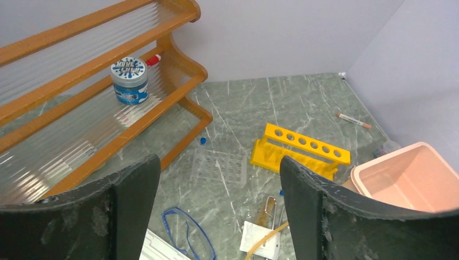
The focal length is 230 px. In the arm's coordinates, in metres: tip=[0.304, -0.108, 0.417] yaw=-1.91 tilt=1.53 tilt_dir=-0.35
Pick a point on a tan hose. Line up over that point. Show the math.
Tan hose: pixel (265, 238)
Where the gripper would land: (181, 257)
Offset right in the picture ≈ 0.170 m
Offset up in the picture ≈ 0.038 m
Picture right, in the arm's axes = (cos(yaw), sin(yaw)) = (cos(-1.91), sin(-1.91)) = (-0.333, -0.943)
Picture up, in the arm's axes = (-sin(yaw), cos(yaw)) = (0.943, -0.333)
Move = offset right × picture right + offset up × picture up = 0.170 × (-0.333, -0.943) + 0.038 × (0.943, -0.333) = (-0.021, -0.173) m
Target = tip + move = (0.304, -0.108) + (-0.021, -0.173) = (0.283, -0.281) m
Length of the move = √((-0.021)² + (-0.173)²) = 0.174 m
Lined up before moving (within 0.02 m)? 0.174 ≥ 0.02, so no
